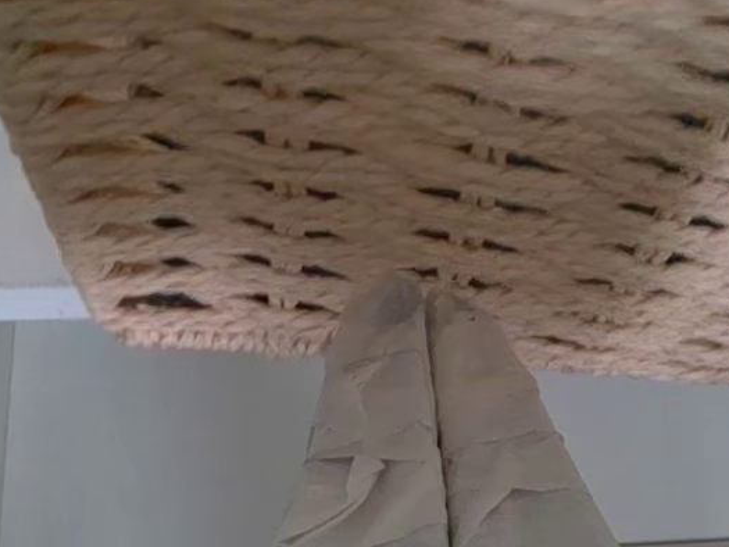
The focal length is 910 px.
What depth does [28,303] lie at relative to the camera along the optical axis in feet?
0.687

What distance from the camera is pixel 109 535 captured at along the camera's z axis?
0.601 m

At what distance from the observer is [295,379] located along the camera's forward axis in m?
0.659

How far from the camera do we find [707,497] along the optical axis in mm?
655

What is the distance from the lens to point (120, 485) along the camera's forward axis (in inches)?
24.28

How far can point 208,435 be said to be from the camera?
2.096ft

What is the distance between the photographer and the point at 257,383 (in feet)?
2.161
